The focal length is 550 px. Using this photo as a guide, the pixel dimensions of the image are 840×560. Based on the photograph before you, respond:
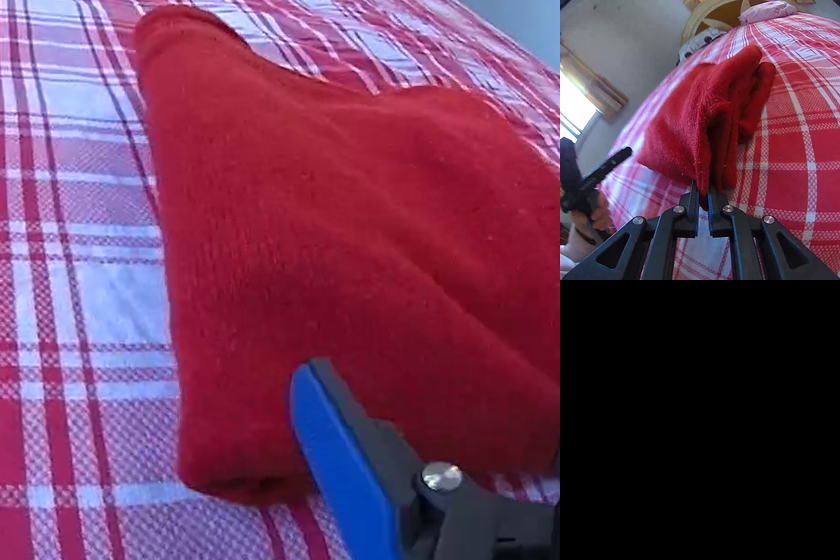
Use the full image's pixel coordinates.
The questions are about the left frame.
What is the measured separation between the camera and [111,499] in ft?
0.478

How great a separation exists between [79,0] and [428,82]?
0.341 meters

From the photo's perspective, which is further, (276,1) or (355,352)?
(276,1)

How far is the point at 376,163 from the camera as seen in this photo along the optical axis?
0.754ft

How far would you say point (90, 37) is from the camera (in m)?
0.366

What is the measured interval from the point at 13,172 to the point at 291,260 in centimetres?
15.5

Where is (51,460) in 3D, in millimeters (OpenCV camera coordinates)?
(-65, 55, 147)

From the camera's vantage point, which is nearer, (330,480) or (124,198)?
(330,480)

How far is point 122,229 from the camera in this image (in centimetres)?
23.2

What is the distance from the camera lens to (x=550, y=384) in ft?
0.633

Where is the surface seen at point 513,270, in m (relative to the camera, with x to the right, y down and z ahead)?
(0.095, -0.002, 0.207)

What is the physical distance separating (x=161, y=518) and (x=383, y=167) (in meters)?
0.162

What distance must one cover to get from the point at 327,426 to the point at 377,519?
0.083ft

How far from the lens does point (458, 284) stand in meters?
0.193

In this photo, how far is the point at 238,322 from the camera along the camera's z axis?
157 millimetres

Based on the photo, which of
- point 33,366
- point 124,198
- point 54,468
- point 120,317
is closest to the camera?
point 54,468

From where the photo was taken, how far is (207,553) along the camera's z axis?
14.5 cm

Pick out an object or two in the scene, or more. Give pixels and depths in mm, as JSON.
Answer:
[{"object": "red garment", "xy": [360, 240], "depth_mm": 177}]
